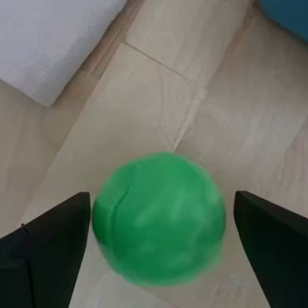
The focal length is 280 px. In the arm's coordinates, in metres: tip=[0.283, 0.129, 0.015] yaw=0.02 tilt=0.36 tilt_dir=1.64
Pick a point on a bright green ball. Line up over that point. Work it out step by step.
Bright green ball: at (158, 218)
Where the gripper would land: (161, 201)
Error right in the image ≈ -0.002 m
Error up in the image ≈ 0.000 m
Image right, in the arm's axes = (cos(yaw), sin(yaw)) = (cos(0.02), sin(0.02)) = (1.000, 0.020)
Image up, in the arm's axes = (-sin(yaw), cos(yaw)) = (-0.020, 1.000)
Move = error right × image right + error up × image up = -0.002 × (1.000, 0.020) + 0.000 × (-0.020, 1.000) = (-0.002, 0.000) m
Target = tip + move = (0.283, 0.129) + (-0.002, 0.000) = (0.281, 0.129) m
Distance to move = √((-0.002)² + 0.000²) = 0.002 m
Lined up already (within 0.02 m)? 0.002 < 0.02, so yes
